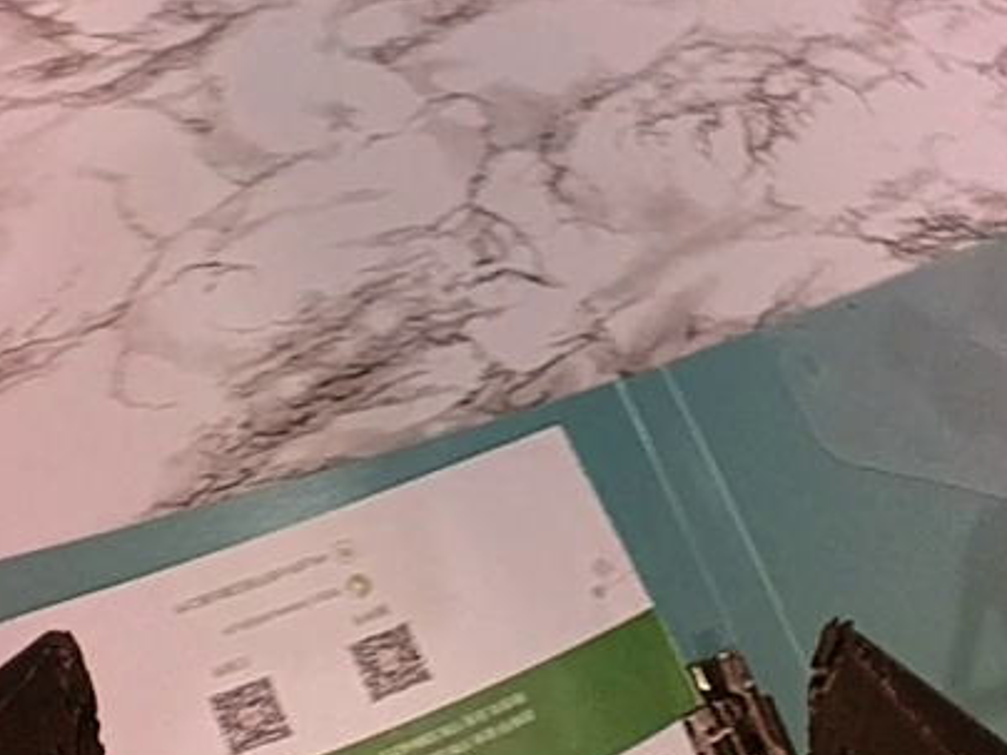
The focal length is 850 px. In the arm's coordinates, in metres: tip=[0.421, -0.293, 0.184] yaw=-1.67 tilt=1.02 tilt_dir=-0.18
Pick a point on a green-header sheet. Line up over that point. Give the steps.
Green-header sheet: pixel (382, 671)
Spot straight below the gripper: (379, 730)
Error right in the image ≈ 0.000 m
Error up in the image ≈ 0.018 m
Image right, in the arm's axes = (cos(yaw), sin(yaw)) = (cos(-1.67), sin(-1.67)) = (-0.099, -0.995)
Image up, in the arm's axes = (-sin(yaw), cos(yaw)) = (0.995, -0.099)
Move = error right * image right + error up * image up = 0.000 * (-0.099, -0.995) + 0.018 * (0.995, -0.099) = (0.018, -0.002) m
Target = tip + move = (0.421, -0.293) + (0.018, -0.002) = (0.439, -0.295) m
Length of the move = sqrt(0.018^2 + (-0.002)^2) = 0.018 m
Lined up already (within 0.02 m)? 0.018 < 0.02, so yes
